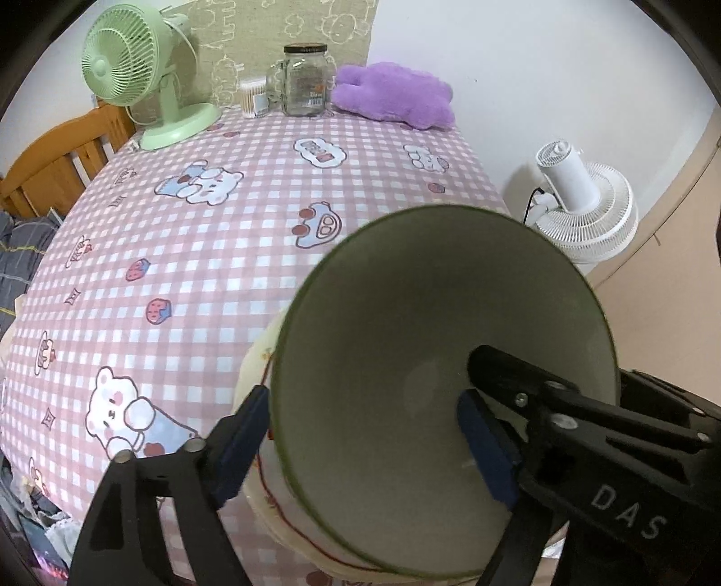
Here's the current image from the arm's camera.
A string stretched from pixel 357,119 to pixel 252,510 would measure 538 millimeters.
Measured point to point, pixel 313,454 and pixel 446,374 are 67 millimeters apart.
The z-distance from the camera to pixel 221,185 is 278 millimeters.
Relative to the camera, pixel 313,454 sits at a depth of 71 millimeters.
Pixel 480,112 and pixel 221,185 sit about 547 millimeters from each other.
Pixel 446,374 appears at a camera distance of 113 millimeters.
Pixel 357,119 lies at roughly 394 millimeters from the camera.
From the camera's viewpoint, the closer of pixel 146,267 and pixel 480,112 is pixel 146,267.
